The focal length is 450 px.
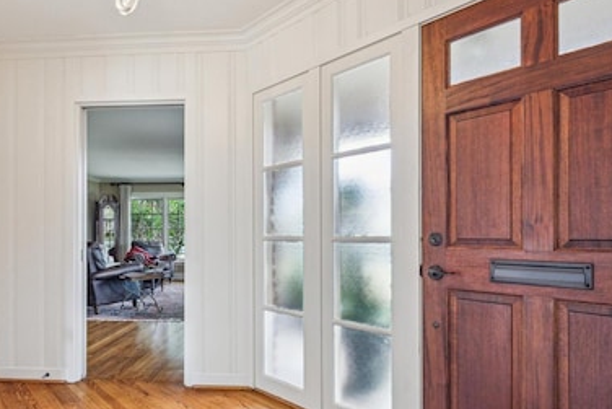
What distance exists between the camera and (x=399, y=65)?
2.34 m

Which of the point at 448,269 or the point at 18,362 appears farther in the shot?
the point at 18,362

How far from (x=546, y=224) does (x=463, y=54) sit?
0.82 metres

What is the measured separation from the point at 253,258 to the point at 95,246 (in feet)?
13.6

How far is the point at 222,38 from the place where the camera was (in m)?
3.25

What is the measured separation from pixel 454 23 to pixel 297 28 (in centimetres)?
109

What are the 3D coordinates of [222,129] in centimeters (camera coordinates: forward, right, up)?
(323, -62, 53)

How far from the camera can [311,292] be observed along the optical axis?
2698 mm

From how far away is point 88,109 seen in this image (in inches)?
132

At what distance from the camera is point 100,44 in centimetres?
324

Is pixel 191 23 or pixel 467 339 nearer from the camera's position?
pixel 467 339

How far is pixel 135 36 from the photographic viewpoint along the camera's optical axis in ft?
10.6

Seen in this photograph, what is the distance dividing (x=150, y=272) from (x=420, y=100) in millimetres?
5410

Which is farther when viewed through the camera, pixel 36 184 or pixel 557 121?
pixel 36 184

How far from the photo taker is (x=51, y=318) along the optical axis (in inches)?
122

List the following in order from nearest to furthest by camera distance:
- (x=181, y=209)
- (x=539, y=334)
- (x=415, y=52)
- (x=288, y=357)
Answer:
(x=539, y=334)
(x=415, y=52)
(x=288, y=357)
(x=181, y=209)

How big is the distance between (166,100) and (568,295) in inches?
107

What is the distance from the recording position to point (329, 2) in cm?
271

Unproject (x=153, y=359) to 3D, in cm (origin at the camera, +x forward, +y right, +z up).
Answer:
(376, -135, -137)

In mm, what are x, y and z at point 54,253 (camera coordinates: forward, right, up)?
(3142, -1877, -364)

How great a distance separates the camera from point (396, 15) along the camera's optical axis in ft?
7.78

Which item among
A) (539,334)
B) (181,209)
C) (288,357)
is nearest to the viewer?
(539,334)

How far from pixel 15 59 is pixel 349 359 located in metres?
3.20
